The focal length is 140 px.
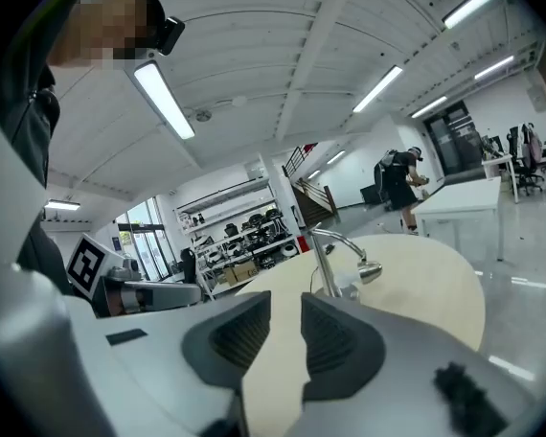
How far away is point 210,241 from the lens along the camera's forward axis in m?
2.763

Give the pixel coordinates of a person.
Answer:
(398, 188)

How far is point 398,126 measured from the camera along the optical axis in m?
2.917

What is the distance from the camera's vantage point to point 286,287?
0.622 meters

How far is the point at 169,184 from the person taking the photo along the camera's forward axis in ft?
9.621

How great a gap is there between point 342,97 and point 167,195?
9354 millimetres

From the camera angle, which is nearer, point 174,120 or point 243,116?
point 174,120

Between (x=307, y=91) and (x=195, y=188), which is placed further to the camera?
(x=195, y=188)

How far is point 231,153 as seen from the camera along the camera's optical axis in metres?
3.131

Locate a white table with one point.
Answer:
(466, 196)

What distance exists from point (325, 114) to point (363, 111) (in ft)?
3.749

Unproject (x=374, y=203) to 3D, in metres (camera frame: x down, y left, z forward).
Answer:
(-0.518, -3.369, 4.156)

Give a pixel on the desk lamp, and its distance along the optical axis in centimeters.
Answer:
(371, 272), 28.6 centimeters

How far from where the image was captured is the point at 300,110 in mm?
2495

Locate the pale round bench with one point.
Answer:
(427, 290)

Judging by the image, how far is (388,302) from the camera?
28.2 centimetres

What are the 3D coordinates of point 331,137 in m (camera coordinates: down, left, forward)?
(-2.317, -1.630, 3.583)

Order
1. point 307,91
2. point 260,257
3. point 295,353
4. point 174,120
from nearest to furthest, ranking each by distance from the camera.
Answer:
point 295,353 → point 174,120 → point 307,91 → point 260,257

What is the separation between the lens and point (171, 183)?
2.942 meters

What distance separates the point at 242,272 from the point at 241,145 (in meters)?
2.717

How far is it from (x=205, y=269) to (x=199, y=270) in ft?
0.400
